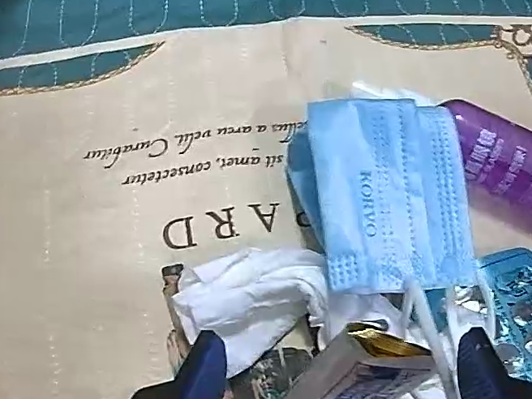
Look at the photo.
**Question:** If the arm picks up the blue face mask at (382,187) and sets it down on the purple bottle at (512,161), is its sideways motion in the image leftward?
**Answer:** No

**Question:** Suppose someone at the camera is told the purple bottle at (512,161) is leftward of the blue face mask. Were they told the truth?
**Answer:** No

